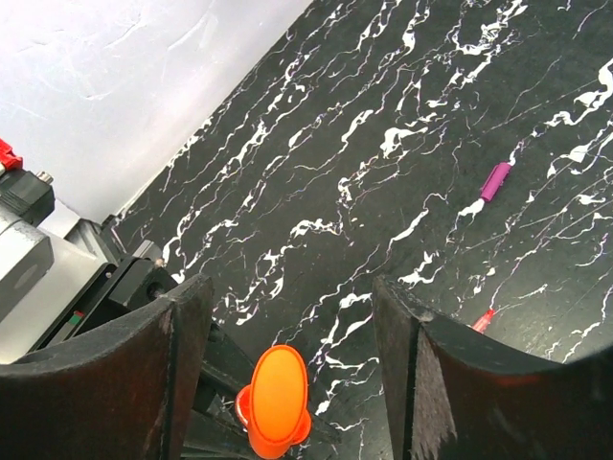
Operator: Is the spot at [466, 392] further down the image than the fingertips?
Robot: Yes.
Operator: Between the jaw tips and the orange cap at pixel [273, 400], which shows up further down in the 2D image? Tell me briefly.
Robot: In the 2D image, the orange cap at pixel [273, 400] appears further down.
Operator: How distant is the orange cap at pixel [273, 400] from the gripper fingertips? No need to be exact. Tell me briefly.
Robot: 4 cm in a straight line.
